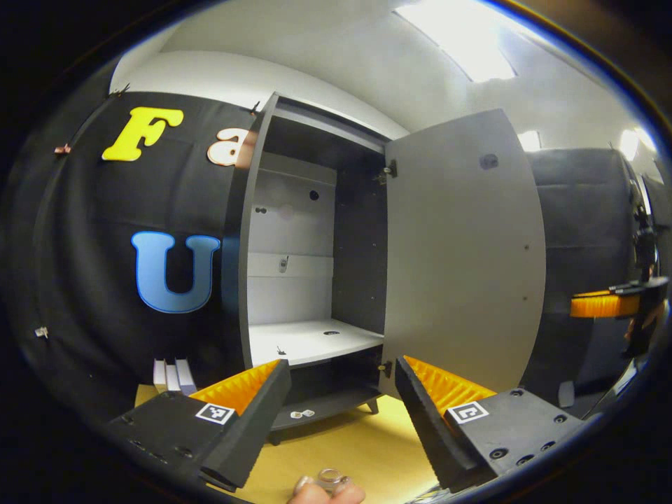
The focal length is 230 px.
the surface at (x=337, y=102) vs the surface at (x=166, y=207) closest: the surface at (x=166, y=207)
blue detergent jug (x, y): no blue detergent jug in this image
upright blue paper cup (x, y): upright blue paper cup not found
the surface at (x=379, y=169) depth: 0.616 metres
